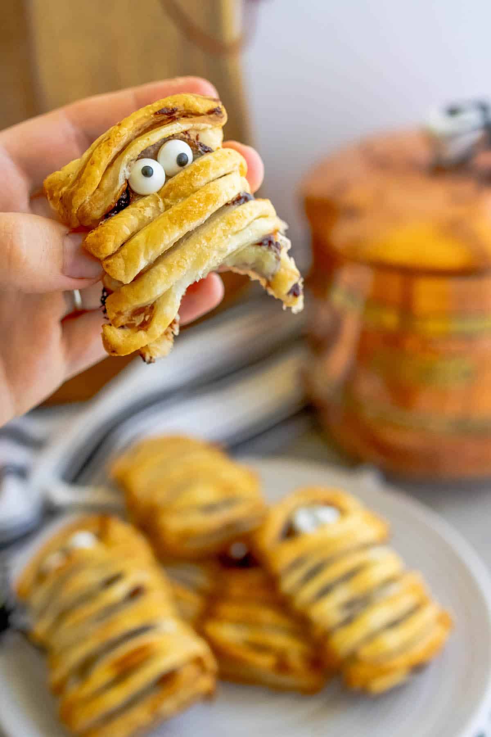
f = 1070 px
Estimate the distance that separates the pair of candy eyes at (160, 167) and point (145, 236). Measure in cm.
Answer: 2.2 centimetres
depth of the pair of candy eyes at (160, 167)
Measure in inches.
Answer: 12.3 inches
